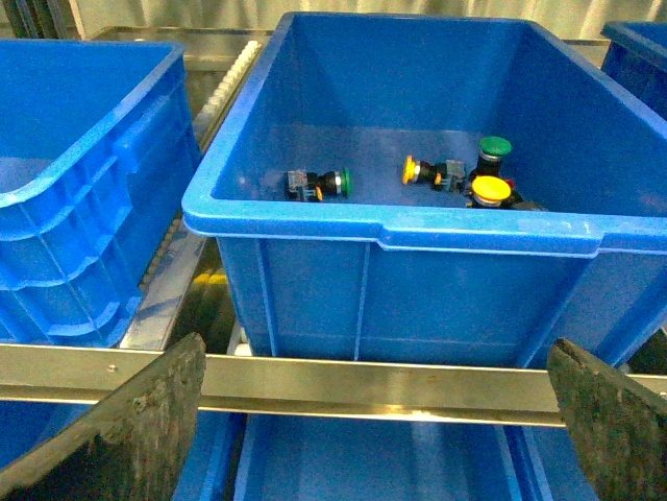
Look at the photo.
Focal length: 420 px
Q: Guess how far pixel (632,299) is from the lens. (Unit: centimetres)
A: Close to 27.7 centimetres.
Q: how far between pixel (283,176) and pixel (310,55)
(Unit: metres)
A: 0.220 metres
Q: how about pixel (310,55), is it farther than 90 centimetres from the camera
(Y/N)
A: N.
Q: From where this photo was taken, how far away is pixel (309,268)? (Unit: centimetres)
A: Estimated at 26.8 centimetres.
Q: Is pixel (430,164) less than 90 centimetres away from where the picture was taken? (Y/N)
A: Y.
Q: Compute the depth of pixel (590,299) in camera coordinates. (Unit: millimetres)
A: About 278 millimetres.
